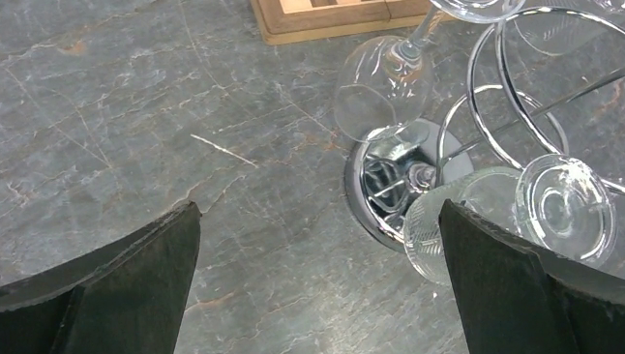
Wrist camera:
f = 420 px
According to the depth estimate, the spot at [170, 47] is 16.3 inches from the camera.
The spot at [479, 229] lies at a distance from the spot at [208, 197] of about 12.2 inches.
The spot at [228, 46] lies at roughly 16.9 inches from the camera.
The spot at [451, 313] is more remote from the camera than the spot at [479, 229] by 12.2 inches.
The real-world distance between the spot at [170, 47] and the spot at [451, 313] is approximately 15.2 inches.
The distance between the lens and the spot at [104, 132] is 14.9 inches.
